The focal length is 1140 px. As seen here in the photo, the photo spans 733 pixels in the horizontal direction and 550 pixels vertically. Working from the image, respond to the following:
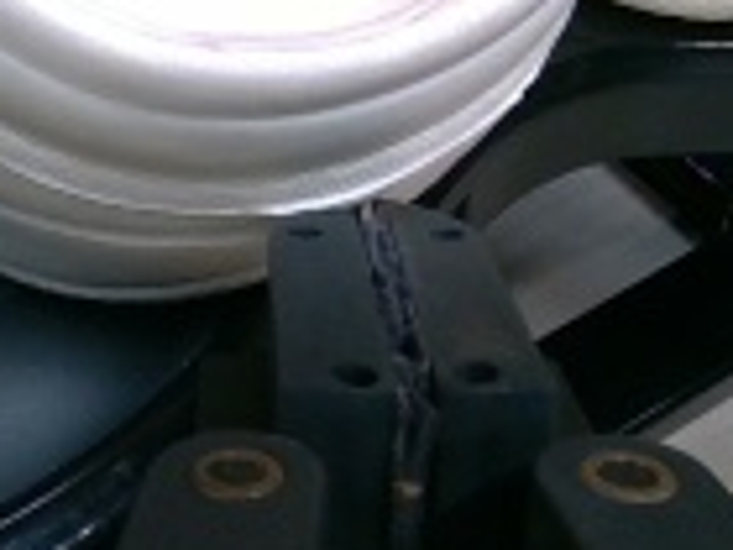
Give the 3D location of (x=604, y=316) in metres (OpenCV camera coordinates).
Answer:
(0.051, 0.009, 0.255)

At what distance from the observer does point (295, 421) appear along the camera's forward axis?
79 millimetres

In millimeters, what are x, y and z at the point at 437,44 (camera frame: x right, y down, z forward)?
(6, -19, 96)

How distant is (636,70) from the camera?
156 mm

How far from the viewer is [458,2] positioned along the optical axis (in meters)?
0.10

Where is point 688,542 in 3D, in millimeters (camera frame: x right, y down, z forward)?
(18, 15, 68)

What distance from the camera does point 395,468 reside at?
3.16 inches

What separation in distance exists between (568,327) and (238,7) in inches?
6.32

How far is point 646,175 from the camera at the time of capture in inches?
11.61

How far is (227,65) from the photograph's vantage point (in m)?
0.09

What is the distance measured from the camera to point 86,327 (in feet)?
0.37

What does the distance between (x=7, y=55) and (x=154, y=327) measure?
39mm

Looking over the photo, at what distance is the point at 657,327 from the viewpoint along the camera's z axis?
25.4 cm

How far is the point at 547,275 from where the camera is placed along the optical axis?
0.28 metres

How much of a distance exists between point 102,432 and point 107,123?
1.26 inches

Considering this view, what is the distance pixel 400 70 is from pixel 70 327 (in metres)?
0.04

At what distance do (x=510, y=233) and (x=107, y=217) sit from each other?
0.19m
